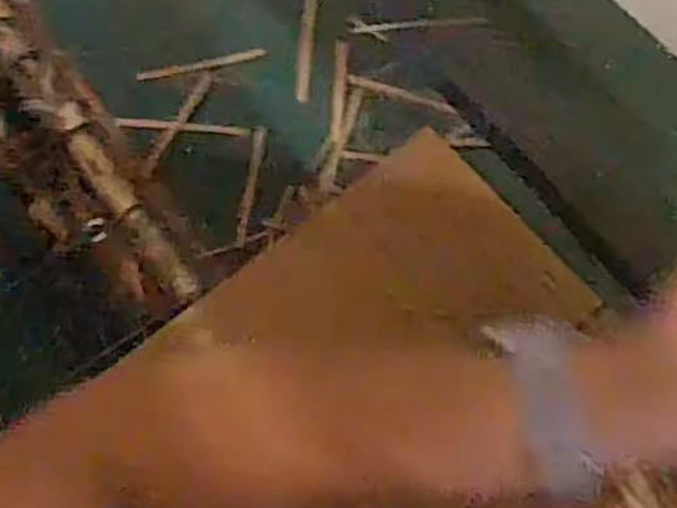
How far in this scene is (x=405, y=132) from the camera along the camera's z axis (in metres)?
0.909

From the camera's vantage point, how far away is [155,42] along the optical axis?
3.003 ft

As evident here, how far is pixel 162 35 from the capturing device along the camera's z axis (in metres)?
0.917

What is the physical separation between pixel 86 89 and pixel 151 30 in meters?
0.101

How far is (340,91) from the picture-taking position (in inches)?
36.04

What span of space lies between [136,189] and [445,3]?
0.384 m

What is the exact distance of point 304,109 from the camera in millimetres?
912

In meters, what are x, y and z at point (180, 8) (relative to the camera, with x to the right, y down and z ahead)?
(-0.183, -0.281, 0.920)

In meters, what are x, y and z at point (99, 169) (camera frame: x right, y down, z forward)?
(-0.258, -0.090, 0.866)

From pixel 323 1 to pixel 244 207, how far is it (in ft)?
0.819

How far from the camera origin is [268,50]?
0.922 m

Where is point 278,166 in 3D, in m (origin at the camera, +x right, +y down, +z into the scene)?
(-0.068, -0.096, 0.890)

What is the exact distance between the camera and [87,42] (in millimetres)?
910

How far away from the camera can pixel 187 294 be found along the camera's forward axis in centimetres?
84.9

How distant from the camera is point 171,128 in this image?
2.935 ft
